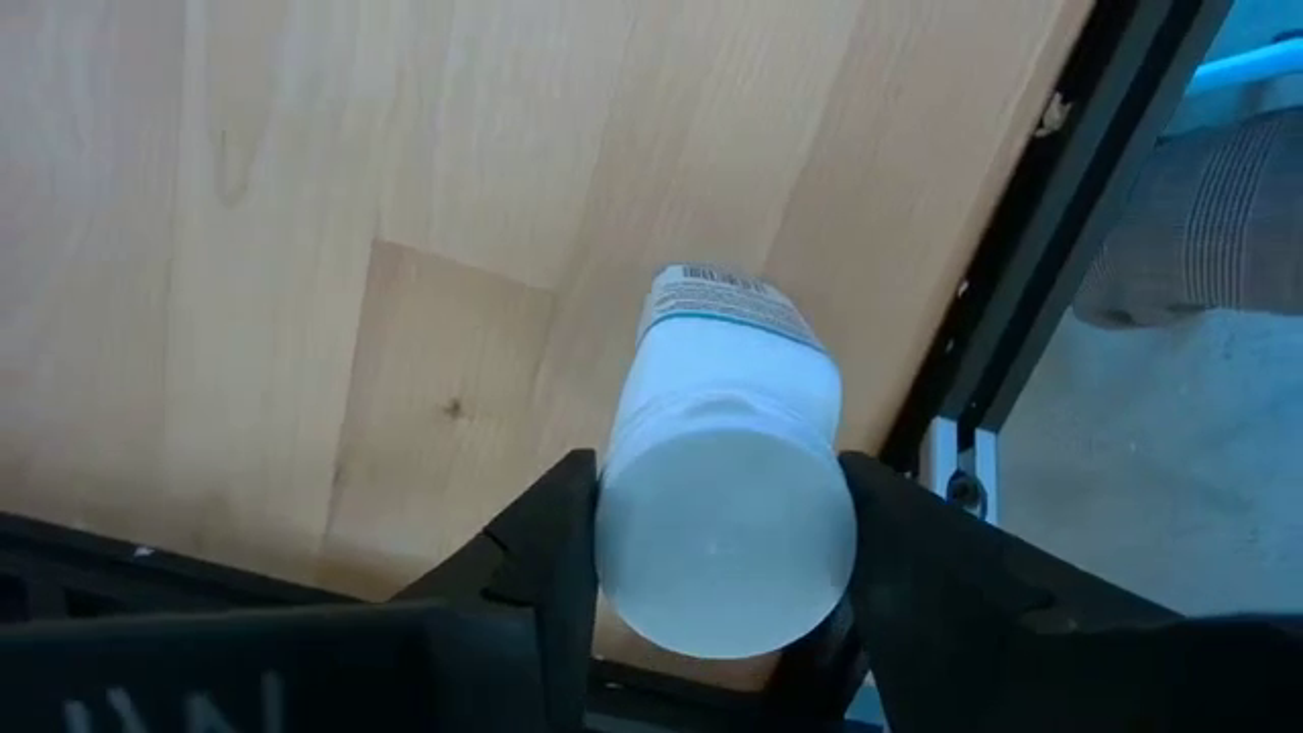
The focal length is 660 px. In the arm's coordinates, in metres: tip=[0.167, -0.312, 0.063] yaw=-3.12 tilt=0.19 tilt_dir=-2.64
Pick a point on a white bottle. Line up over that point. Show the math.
White bottle: pixel (725, 512)
Spot straight below the gripper: (718, 486)
Error right in the picture: about -0.004 m
Error up in the picture: about 0.007 m, after correcting for the viewing angle (in raw pixels, the point is below the landing spot)
Picture right, in the arm's axes = (cos(yaw), sin(yaw)) = (cos(-3.12), sin(-3.12)) = (-1.000, -0.022)
Picture up, in the arm's axes = (-sin(yaw), cos(yaw)) = (0.022, -1.000)
Move = error right * picture right + error up * picture up = -0.004 * (-1.000, -0.022) + 0.007 * (0.022, -1.000) = (0.004, -0.007) m
New position = tip + move = (0.167, -0.312) + (0.004, -0.007) = (0.171, -0.319) m
Distance to move = sqrt(0.004^2 + (-0.007)^2) = 0.008 m
Already lined up (within 0.02 m)? 0.008 < 0.02, so yes
